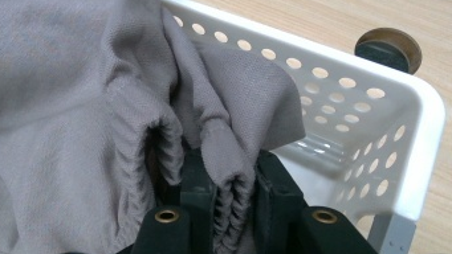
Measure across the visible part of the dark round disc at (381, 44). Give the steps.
True size ≈ 4.8 cm
Opposite edges: (360, 37), (420, 57)
Size in pixels = √((420 − 360)² + (57 − 37)²) = 63 px
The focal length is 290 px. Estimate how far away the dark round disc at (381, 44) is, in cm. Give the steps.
Depth = focal length × true size / size in pixels = 290 × 4.8 / 63 = 22.1 cm
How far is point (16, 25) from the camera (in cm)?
14.4
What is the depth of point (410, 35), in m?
0.229
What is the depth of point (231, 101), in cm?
9.9
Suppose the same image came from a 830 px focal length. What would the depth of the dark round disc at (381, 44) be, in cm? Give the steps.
Depth = focal length × true size / size in pixels = 830 × 4.8 / 63 = 63.2 cm
